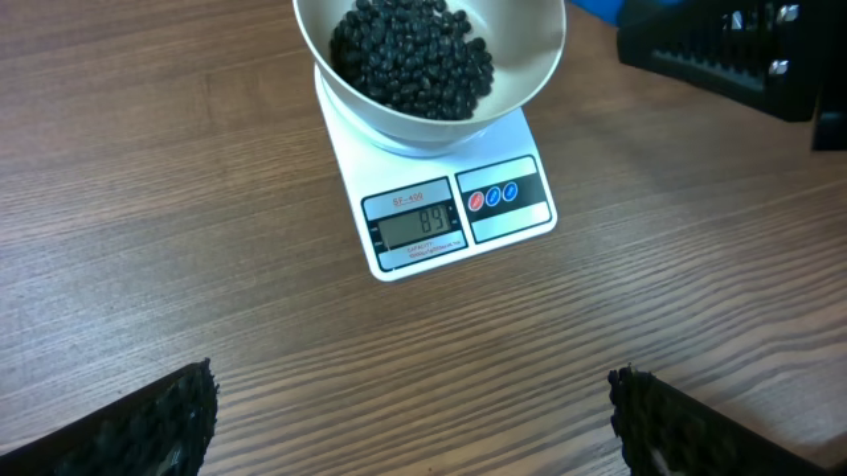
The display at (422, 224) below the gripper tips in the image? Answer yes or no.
No.

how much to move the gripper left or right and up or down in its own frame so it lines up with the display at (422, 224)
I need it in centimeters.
0.1 to the left; 5.6 down

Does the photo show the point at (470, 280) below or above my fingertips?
Above.

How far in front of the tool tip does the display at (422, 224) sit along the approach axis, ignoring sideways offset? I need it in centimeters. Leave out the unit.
21.5

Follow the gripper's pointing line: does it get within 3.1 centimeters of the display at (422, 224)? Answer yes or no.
No.

